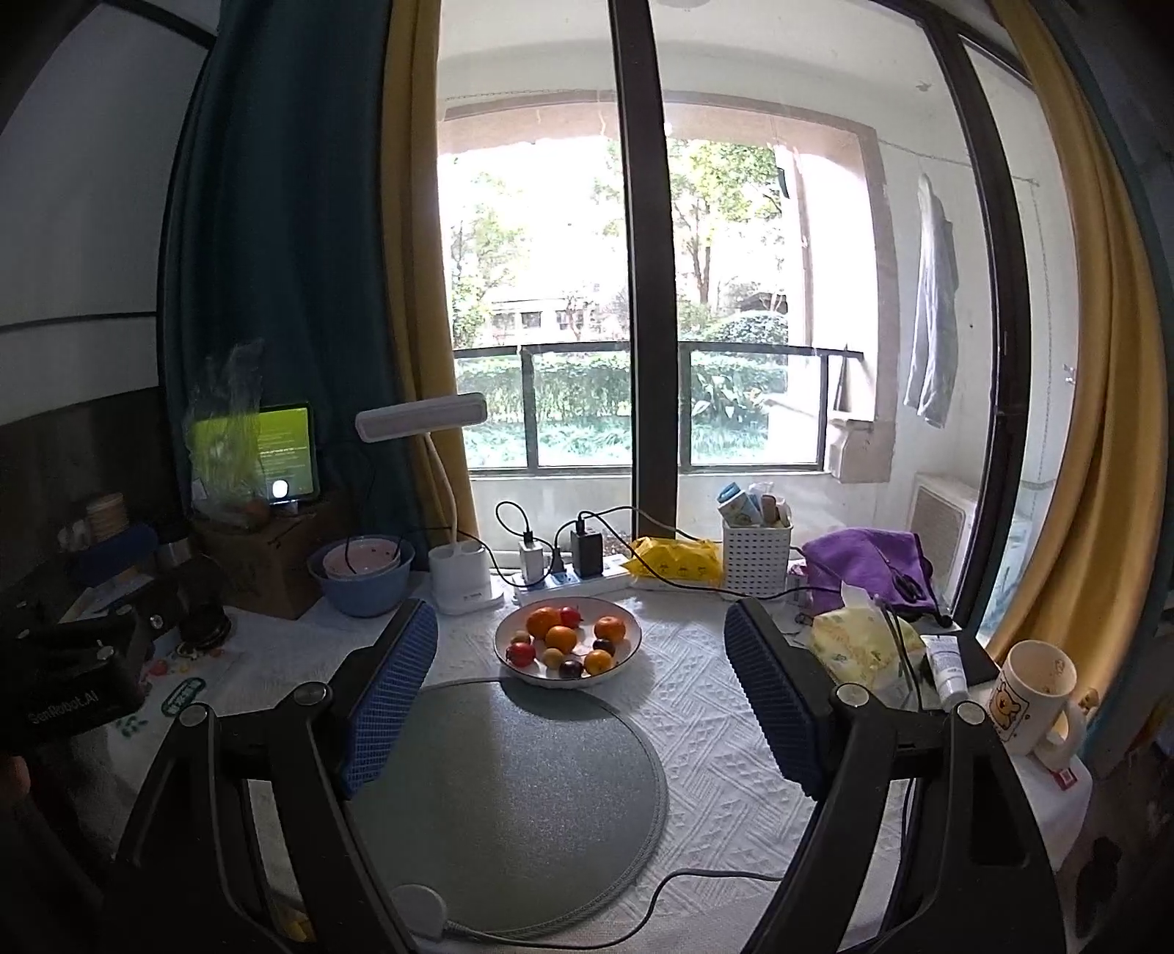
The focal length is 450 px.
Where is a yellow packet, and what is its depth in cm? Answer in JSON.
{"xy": [675, 561], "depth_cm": 63.5}
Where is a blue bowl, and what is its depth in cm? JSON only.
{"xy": [365, 597], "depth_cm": 55.9}
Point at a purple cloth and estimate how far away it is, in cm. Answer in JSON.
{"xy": [866, 561], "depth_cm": 52.5}
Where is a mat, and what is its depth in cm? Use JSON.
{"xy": [506, 800], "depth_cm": 30.9}
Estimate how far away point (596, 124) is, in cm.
61.9
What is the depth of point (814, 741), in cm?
6.8
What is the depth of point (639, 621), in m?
0.587
